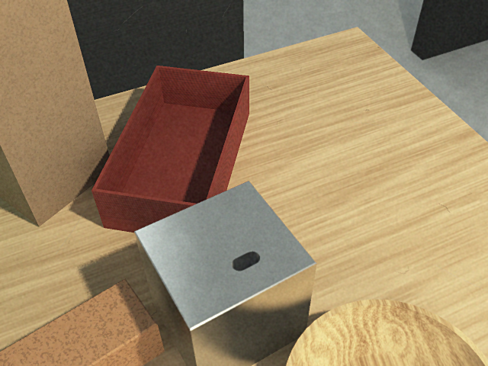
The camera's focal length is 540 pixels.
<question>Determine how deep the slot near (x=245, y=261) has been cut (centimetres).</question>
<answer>1.2</answer>
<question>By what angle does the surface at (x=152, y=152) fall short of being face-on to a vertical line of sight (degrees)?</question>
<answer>0</answer>
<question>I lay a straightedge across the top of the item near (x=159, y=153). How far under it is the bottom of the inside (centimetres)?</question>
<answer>3.4</answer>
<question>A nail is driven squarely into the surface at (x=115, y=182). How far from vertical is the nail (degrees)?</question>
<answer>90</answer>
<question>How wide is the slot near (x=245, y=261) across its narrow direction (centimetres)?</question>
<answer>0.7</answer>
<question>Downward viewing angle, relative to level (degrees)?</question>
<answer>48</answer>
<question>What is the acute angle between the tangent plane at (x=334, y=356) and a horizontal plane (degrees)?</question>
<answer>41</answer>
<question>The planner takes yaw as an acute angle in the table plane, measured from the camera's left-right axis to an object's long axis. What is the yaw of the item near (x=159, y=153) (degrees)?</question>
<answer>79</answer>
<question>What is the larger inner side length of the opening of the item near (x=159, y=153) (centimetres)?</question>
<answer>12.4</answer>
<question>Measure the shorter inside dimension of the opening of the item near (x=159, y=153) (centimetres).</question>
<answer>6.7</answer>
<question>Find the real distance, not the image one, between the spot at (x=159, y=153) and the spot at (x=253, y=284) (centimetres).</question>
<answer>17.9</answer>
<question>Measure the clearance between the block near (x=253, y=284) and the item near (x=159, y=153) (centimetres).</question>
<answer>2.0</answer>
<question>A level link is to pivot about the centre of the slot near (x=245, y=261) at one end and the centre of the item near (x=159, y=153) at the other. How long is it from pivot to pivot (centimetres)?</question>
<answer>13.7</answer>
